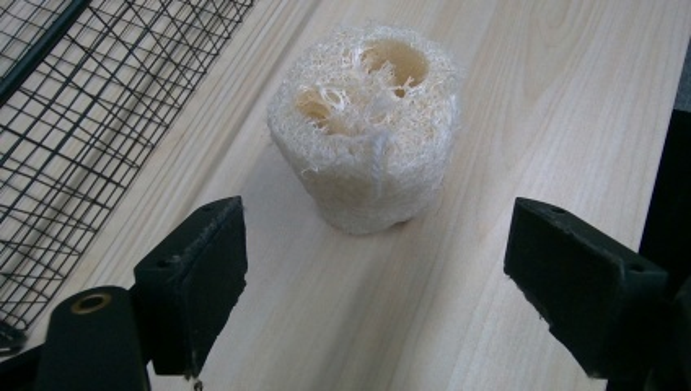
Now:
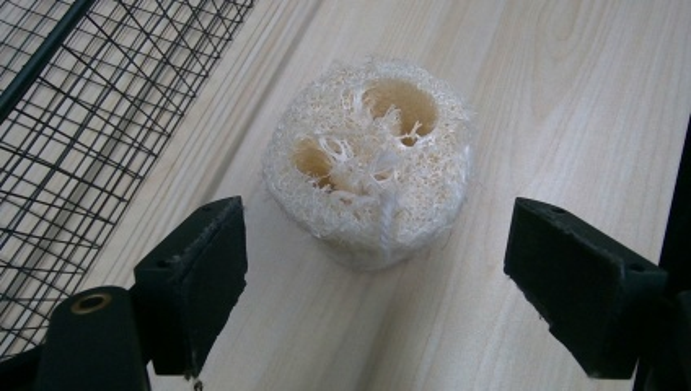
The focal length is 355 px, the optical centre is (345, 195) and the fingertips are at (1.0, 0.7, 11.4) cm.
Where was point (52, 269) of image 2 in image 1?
[48, 250]
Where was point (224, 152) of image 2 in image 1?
[219, 145]
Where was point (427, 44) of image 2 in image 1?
[427, 29]
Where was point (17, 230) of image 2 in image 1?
[16, 213]
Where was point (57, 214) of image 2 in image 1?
[56, 198]
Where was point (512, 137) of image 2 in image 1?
[504, 116]
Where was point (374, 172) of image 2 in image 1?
[369, 117]
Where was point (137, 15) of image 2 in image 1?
[142, 13]
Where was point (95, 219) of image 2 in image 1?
[92, 203]
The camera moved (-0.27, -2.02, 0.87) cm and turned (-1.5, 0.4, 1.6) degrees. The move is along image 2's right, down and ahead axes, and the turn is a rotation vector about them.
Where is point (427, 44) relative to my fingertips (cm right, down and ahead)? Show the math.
Same point in image 1: (427, 29)
Lens distortion: small
With the camera's turn undone = (427, 29) rotated by (1.5, -0.4, -1.6) degrees = (421, 16)
Parallax in y = 16 - 44 = -28 px
Pixels from centre = 16 - 195 = -179 px
Depth = (focal length × move down - pixels from centre × move ahead) / parallax = (355 × (-2.02) - (-179) × 0.87) / (-28) = (-717.1 - (-155.73)) / (-28) = -561.37 / (-28) = 20.0 cm
Right of the camera = (x - centre x) × depth / focal length = (427 - 345) × 20.0 / 355 = 4.6 cm
Down from the camera = (y - centre y) × depth / focal length = (44 - 195) × 20.0 / 355 = -8.5 cm
From the fingertips = (right, down, depth) - fingertips = (4.6, -8.5, 20.0) - (1.0, 0.7, 11.4) = (3.6, -9.2, 8.6) cm
Would closing now pinch that exact spot? no
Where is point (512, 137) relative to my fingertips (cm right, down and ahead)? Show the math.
Same point in image 1: (504, 116)
Lens distortion: small
With the camera's turn undone = (504, 116) rotated by (1.5, -0.4, -1.6) degrees = (500, 102)
Parallax in y = 102 - 137 = -35 px
Pixels from centre = 102 - 195 = -93 px
Depth = (focal length × move down - pixels from centre × move ahead) / parallax = (355 × (-2.02) - (-93) × 0.87) / (-35) = (-717.1 - (-80.91)) / (-35) = -636.19 / (-35) = 18.2 cm
Right of the camera = (x - centre x) × depth / focal length = (512 - 345) × 18.2 / 355 = 8.6 cm
Down from the camera = (y - centre y) × depth / focal length = (137 - 195) × 18.2 / 355 = -3.0 cm
From the fingertips = (right, down, depth) - fingertips = (8.6, -3.0, 18.2) - (1.0, 0.7, 11.4) = (7.6, -3.7, 6.8) cm
Would closing now pinch that exact spot? no
